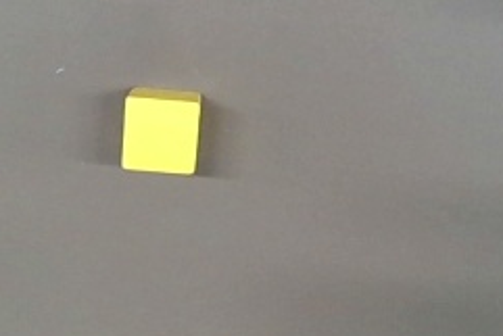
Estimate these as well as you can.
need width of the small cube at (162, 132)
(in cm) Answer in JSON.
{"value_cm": 5.5}
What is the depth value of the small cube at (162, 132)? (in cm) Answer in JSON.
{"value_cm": 54.5}
